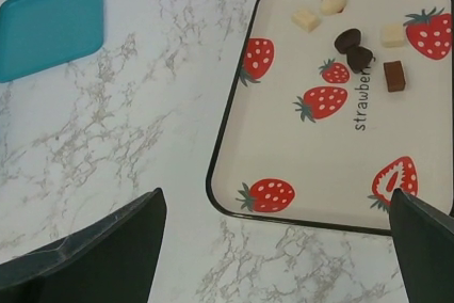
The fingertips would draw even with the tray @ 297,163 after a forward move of 208 millimeters.
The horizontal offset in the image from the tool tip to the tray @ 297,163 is 23 millimeters right.
